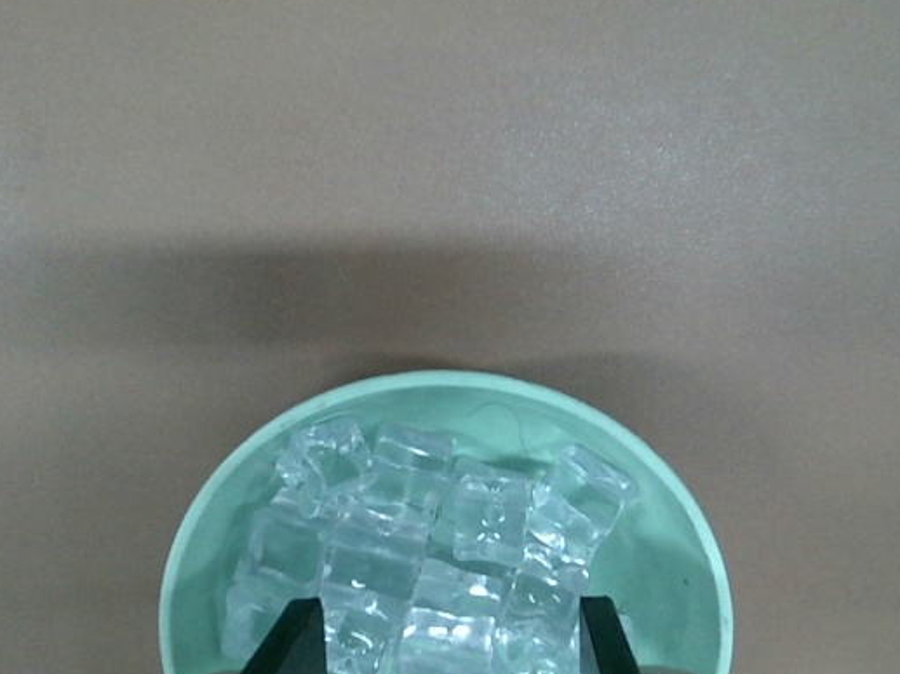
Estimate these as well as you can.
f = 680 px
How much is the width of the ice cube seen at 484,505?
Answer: Approximately 0.9 in.
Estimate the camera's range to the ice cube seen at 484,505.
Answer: Approximately 7.4 in.
